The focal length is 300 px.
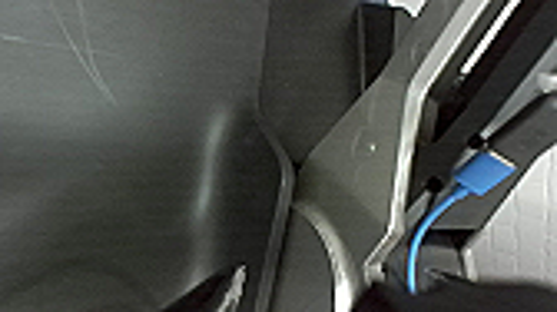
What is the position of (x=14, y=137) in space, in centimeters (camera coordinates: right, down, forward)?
(-11.6, -1.2, 13.2)

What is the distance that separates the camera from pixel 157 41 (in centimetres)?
17.3

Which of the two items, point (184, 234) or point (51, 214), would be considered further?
point (184, 234)

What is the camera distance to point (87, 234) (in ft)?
0.495

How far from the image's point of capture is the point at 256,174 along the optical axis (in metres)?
0.188

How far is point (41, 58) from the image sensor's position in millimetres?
138

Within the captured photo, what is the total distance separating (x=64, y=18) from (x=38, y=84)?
0.116ft

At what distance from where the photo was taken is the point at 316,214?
0.181 meters

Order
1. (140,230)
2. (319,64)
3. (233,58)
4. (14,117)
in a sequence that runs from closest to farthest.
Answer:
(14,117) → (140,230) → (233,58) → (319,64)

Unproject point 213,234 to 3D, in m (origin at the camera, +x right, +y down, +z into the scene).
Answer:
(-0.038, 0.044, 0.188)

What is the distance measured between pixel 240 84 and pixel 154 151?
3.02 inches

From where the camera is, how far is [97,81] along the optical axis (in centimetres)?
15.3

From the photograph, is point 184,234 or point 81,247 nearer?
point 81,247

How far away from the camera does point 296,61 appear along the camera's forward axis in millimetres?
293

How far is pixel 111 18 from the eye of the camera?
6.18 inches

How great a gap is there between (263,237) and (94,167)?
0.100m

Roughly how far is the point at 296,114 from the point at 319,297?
172mm

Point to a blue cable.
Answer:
[422, 227]
